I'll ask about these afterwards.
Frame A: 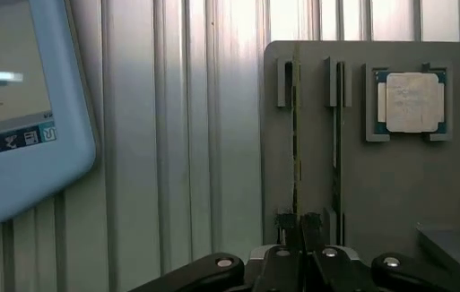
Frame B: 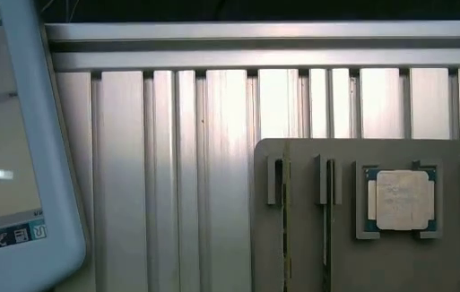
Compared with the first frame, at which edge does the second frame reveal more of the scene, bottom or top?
Top
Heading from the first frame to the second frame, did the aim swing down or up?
Up
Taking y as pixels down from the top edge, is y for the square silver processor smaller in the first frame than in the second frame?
Yes
